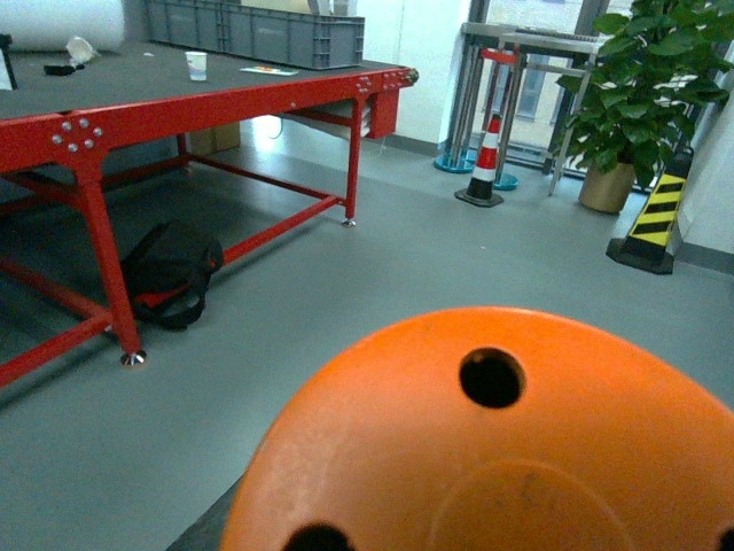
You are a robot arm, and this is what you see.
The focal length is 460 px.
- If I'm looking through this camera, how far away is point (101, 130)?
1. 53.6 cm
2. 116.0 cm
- 2.
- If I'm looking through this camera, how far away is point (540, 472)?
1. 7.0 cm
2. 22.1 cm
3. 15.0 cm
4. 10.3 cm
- 1.
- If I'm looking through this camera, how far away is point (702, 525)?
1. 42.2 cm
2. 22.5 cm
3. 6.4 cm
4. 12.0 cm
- 3.
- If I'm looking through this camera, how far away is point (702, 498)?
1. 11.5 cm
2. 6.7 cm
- 2.
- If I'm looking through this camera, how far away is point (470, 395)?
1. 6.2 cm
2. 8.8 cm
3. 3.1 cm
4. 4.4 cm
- 2.
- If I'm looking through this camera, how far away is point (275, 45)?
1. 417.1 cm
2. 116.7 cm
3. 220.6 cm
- 3.
